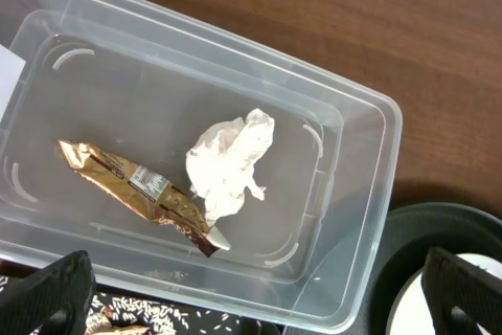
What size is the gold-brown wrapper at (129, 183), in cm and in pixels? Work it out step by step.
Actual size ≈ 14.5 cm
Edge pixels: (59, 141), (209, 231)
Size in pixels = sqrt((209 - 59)^2 + (231 - 141)^2) = 175 px
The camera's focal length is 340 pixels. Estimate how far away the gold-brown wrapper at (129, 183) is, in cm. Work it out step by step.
Distance from the camera = focal length * actual size / size in pixels = 340 * 14.5 / 175 = 28.2 cm
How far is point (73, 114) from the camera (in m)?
0.315
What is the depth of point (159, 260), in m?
0.313
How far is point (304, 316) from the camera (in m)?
0.249
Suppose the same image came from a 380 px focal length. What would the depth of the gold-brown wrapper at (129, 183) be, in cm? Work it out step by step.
Distance from the camera = focal length * actual size / size in pixels = 380 * 14.5 / 175 = 31.5 cm
